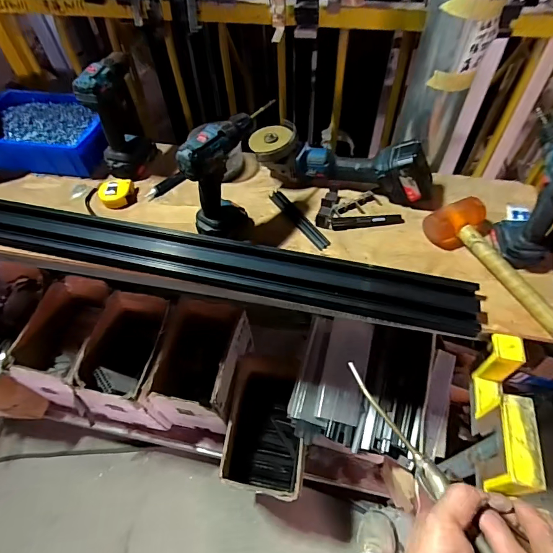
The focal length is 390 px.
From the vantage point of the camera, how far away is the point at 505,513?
1.140 feet

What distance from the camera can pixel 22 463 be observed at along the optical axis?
1359 millimetres

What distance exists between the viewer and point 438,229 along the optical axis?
0.73 metres

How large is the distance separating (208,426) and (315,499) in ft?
1.44

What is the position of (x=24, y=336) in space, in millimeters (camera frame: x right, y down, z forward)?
(-722, 171, 1105)

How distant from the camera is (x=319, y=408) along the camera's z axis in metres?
0.98

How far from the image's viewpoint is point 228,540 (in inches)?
48.73

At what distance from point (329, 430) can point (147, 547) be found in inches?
31.14

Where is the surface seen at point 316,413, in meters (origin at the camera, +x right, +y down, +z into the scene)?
(0.101, 0.345, 0.974)

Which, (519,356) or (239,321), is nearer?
(519,356)

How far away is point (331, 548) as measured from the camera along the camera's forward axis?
121.7 centimetres

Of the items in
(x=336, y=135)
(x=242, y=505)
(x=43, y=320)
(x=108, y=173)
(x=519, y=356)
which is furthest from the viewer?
(x=242, y=505)

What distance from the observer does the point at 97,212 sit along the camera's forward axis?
0.82 meters

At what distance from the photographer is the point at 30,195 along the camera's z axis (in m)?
0.85

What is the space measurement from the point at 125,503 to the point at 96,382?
53.5 cm

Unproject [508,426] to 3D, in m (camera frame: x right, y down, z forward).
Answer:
(0.340, 0.221, 0.567)

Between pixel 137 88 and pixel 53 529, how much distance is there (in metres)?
1.67

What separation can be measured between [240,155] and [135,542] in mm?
1260

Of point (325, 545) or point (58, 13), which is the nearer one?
point (58, 13)

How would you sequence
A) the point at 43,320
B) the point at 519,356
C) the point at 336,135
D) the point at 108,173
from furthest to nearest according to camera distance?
the point at 43,320, the point at 336,135, the point at 108,173, the point at 519,356

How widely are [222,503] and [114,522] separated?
357 mm

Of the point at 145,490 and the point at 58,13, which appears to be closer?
the point at 58,13

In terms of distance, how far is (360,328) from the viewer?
1035 mm
